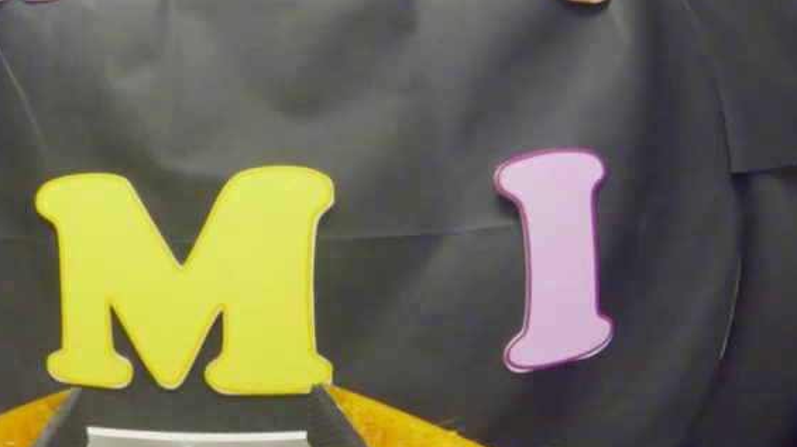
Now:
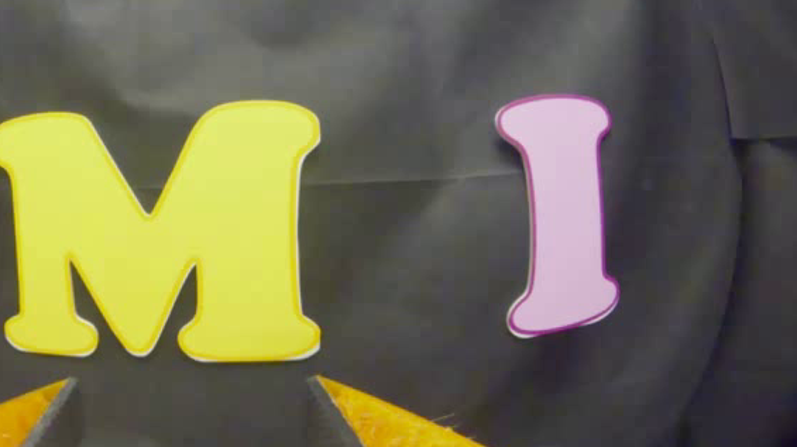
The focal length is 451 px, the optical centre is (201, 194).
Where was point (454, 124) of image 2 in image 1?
[458, 182]
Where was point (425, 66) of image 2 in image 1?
[431, 128]
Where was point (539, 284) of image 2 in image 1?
[534, 324]
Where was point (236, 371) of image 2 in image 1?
[255, 400]
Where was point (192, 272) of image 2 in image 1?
[219, 317]
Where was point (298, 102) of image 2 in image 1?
[315, 167]
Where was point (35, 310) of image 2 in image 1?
[77, 347]
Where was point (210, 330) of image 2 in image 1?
[234, 367]
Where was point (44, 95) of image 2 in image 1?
[87, 155]
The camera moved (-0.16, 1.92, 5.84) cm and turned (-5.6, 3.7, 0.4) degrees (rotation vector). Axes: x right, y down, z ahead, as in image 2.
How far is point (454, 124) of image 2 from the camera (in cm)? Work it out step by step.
Match in image 1: (458, 182)
Lens distortion: too large to triangulate
Depth by eye ≈ 41.8 cm
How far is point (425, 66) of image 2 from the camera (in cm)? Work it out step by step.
Match in image 1: (431, 128)
Lens distortion: too large to triangulate
Depth by eye ≈ 42.7 cm
